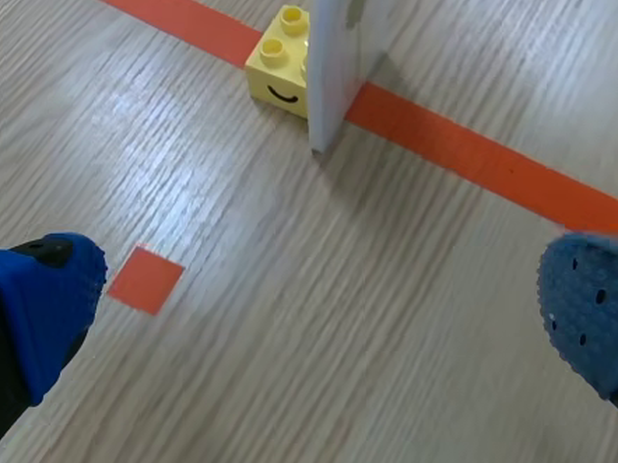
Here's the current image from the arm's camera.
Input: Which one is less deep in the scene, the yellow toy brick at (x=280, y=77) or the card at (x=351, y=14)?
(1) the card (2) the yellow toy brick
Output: (1) the card
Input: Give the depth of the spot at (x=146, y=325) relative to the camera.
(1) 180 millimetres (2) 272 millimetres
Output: (1) 180 millimetres
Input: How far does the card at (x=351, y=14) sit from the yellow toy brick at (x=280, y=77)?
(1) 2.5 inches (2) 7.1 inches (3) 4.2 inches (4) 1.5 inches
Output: (4) 1.5 inches
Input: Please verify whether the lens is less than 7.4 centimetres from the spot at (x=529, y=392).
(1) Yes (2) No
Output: (2) No
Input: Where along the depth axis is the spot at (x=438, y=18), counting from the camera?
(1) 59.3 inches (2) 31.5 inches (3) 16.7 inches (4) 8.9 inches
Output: (4) 8.9 inches
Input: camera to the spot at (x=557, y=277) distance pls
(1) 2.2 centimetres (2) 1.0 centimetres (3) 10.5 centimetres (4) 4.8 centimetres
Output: (3) 10.5 centimetres
